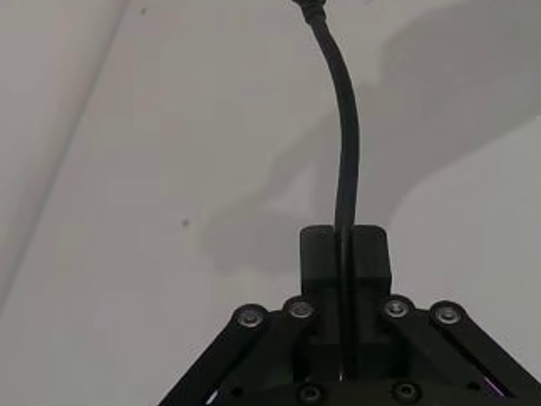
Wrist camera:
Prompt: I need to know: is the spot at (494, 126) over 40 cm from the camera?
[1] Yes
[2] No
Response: 2

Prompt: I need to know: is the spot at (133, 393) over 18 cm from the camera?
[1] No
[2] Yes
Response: 2

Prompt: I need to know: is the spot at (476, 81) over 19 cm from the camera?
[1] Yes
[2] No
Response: 1

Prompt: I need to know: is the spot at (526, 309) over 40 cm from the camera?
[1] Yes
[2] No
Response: 2

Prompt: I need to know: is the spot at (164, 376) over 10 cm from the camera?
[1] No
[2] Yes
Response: 2

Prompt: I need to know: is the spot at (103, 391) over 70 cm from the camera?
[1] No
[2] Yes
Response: 1

